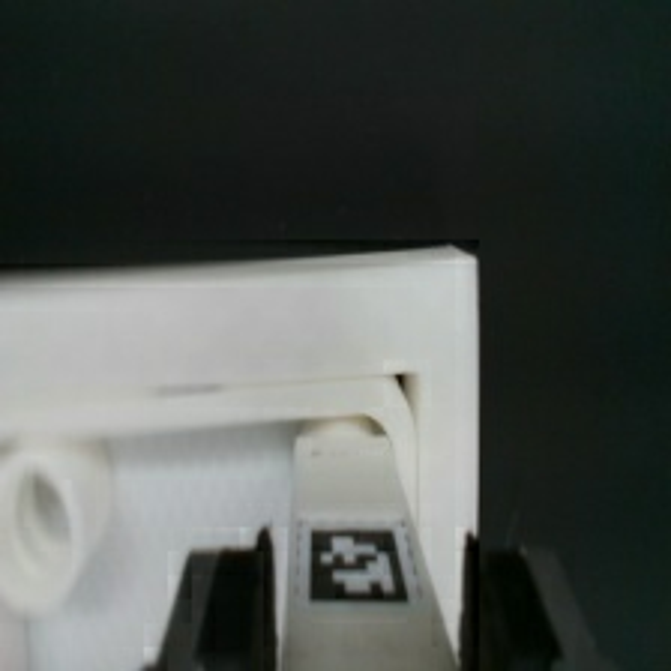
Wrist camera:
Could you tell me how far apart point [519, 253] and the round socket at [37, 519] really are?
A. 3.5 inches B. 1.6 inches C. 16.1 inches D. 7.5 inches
D.
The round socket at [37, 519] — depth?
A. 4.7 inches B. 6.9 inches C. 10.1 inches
B.
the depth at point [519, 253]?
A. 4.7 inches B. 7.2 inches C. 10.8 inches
B.
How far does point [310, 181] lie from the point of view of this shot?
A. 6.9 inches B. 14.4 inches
A.
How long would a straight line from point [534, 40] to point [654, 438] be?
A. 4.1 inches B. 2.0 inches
A.
